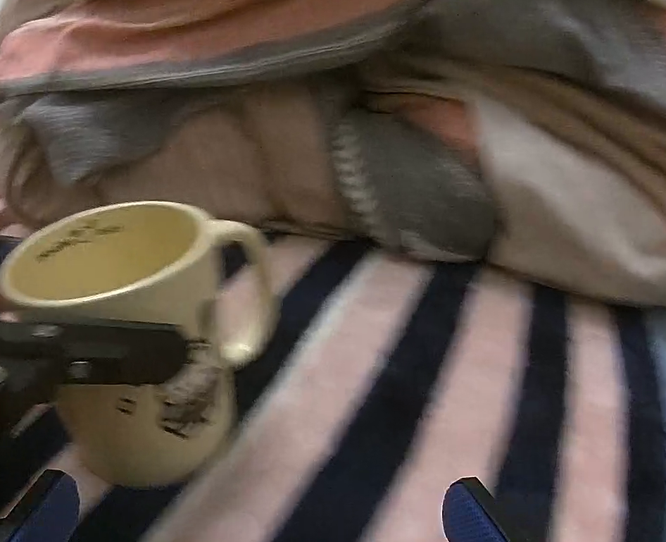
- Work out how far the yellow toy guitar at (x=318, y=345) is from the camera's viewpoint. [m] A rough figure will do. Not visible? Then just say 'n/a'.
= n/a
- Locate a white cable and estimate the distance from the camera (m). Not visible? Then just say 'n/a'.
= n/a
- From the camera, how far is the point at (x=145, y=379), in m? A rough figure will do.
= 0.12
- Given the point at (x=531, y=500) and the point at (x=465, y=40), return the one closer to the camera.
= point at (x=531, y=500)
